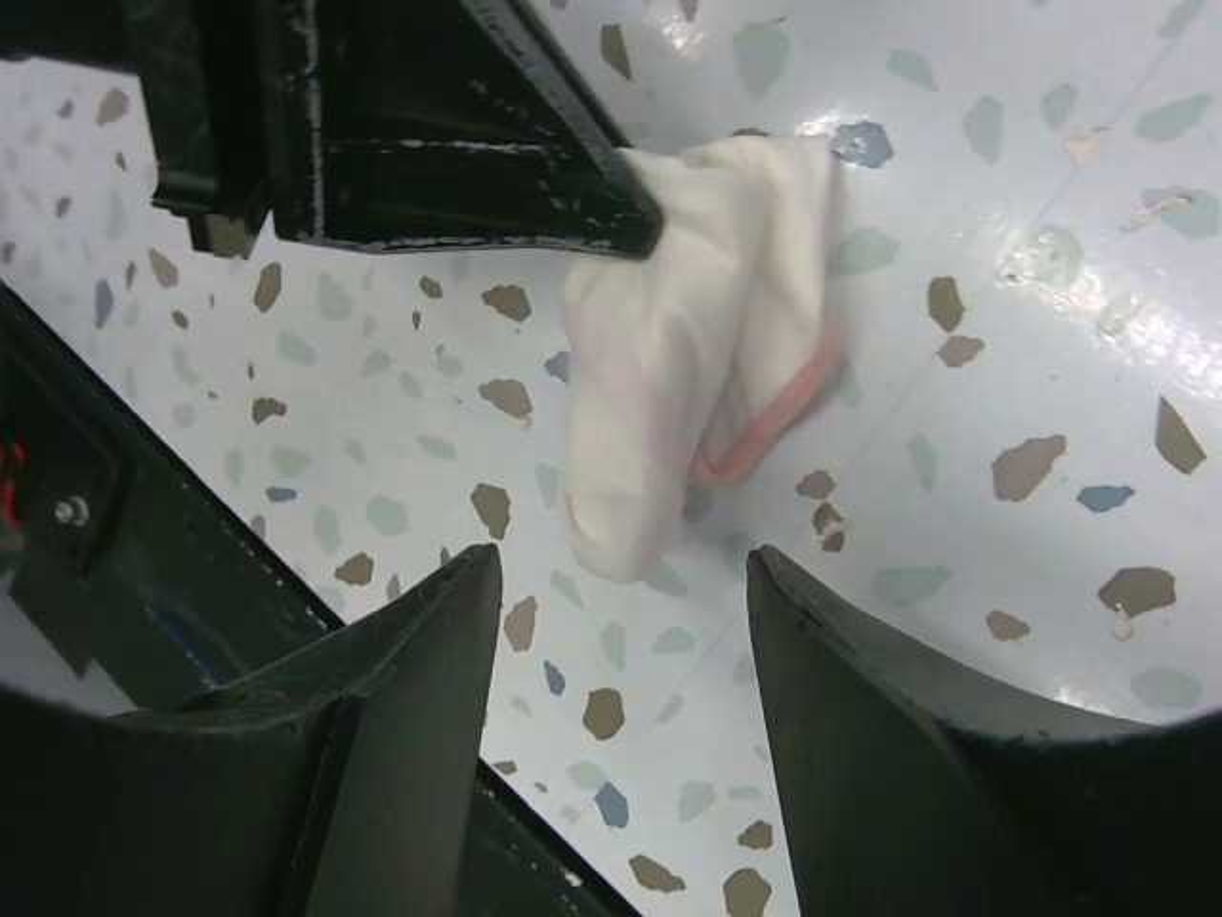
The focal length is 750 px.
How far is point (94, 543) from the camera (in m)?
0.336
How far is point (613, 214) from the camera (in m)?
0.182
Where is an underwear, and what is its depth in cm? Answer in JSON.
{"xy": [697, 383], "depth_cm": 19.4}
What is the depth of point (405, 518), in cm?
27.3
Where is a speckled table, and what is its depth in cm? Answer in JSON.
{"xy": [1032, 287], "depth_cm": 18.4}
